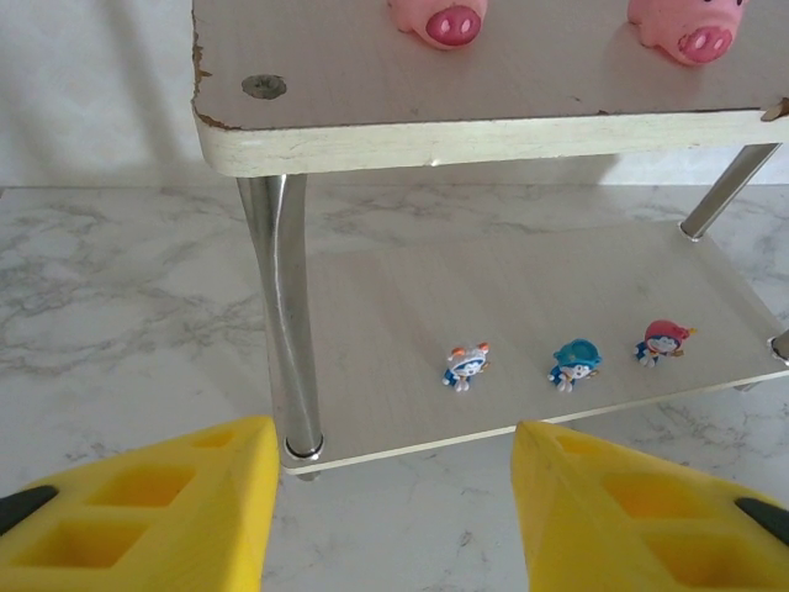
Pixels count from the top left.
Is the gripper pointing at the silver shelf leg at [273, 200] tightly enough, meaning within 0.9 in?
no
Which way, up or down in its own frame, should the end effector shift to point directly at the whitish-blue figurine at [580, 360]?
down
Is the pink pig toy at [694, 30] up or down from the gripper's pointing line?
up
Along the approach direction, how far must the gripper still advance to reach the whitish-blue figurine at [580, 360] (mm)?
238 mm
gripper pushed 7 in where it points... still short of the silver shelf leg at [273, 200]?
no
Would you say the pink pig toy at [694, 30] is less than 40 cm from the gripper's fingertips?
yes
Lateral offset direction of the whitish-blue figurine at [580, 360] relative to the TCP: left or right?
right
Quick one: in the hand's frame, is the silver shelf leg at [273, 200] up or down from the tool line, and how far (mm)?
23 mm up
